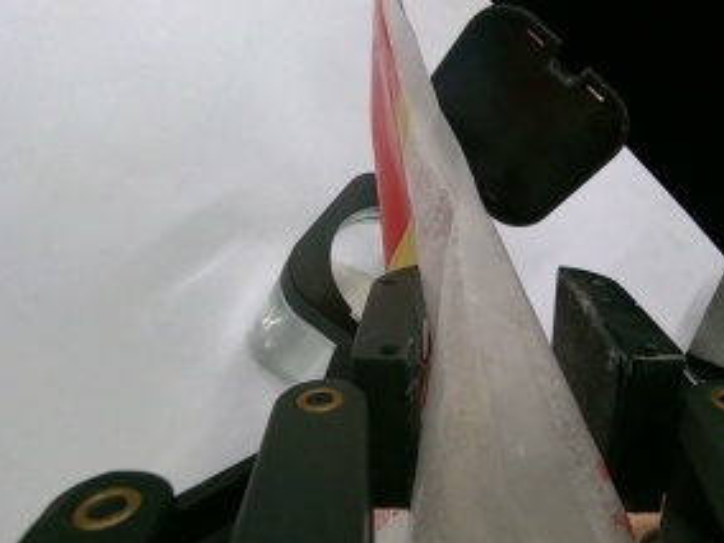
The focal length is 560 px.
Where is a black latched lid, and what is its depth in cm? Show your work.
Pixel: (536, 118)
Endpoints: (451, 51), (583, 182)
Size in pixels = √((583 − 451)² + (182 − 51)²) = 186 px
True size ≈ 7.1 cm
Depth = focal length × true size ÷ size in pixels = 560 × 7.1 ÷ 186 = 21.4 cm
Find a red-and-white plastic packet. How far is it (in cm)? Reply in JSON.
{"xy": [513, 541], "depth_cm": 6.4}
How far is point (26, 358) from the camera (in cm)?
22.2
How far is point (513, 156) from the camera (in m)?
0.221
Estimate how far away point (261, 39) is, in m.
0.333
